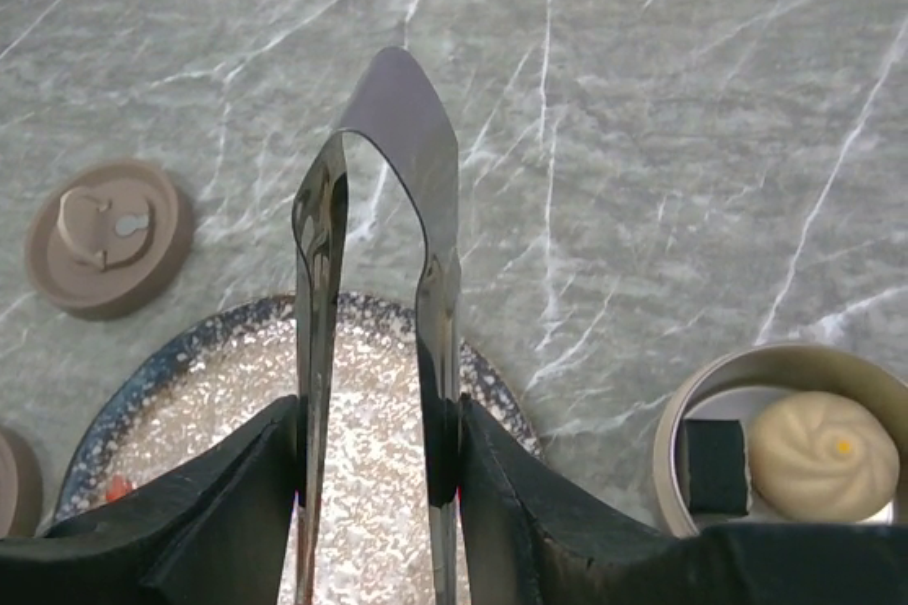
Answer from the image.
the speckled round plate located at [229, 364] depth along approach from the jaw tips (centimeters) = 15
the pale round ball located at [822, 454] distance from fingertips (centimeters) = 22
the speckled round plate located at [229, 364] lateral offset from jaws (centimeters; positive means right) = -10
